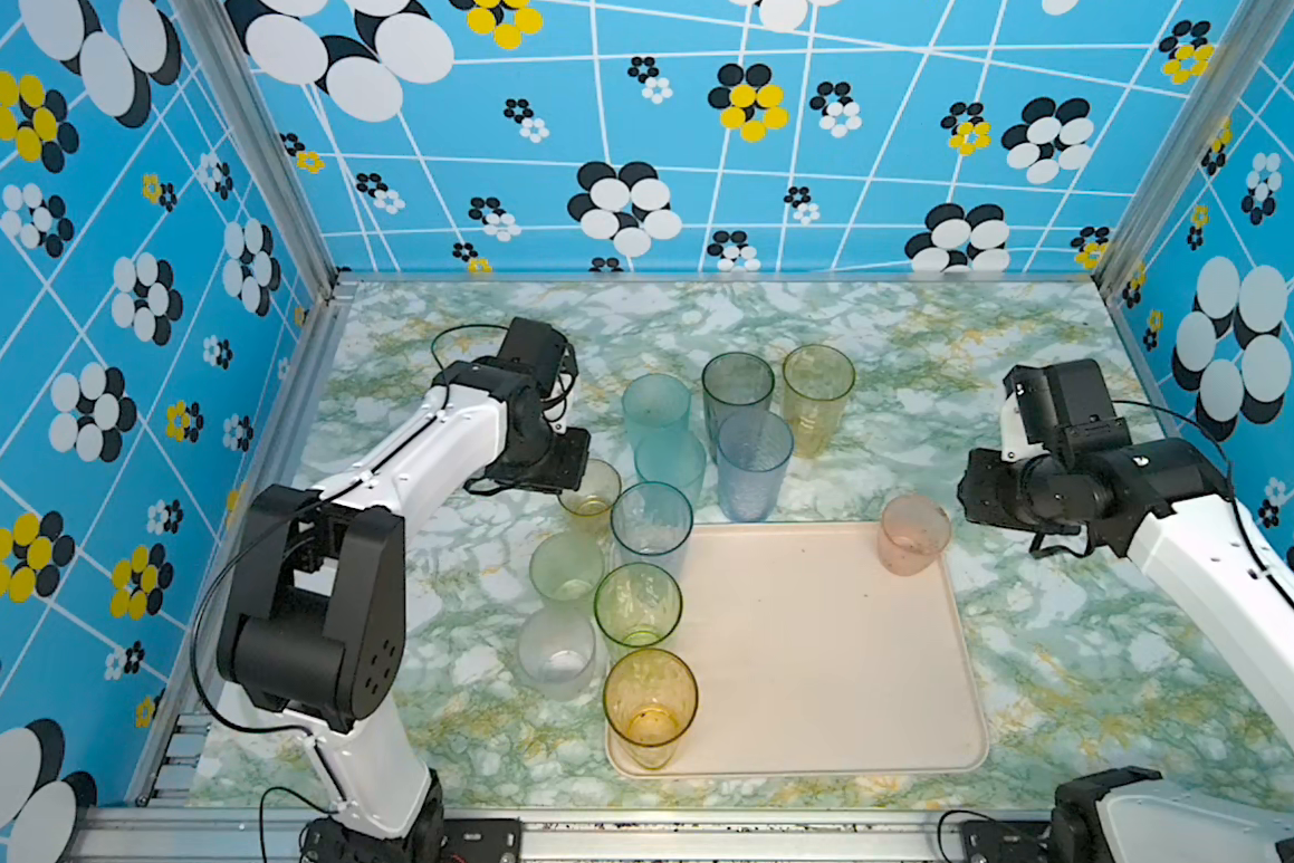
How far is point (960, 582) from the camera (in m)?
0.928
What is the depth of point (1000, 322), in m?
1.176
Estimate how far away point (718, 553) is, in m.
0.954
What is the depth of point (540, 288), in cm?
122.1
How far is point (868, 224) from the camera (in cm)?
120.2
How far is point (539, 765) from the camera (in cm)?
81.3
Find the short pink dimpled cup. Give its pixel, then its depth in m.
(912, 534), 0.944 m
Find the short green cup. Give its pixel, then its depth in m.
(565, 566), 0.955 m
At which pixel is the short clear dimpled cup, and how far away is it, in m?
(558, 654), 0.874 m
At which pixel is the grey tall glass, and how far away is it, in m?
(728, 382), 0.962 m
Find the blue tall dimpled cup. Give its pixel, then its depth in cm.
(753, 454), 95.5 cm
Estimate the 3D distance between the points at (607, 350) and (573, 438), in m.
0.309
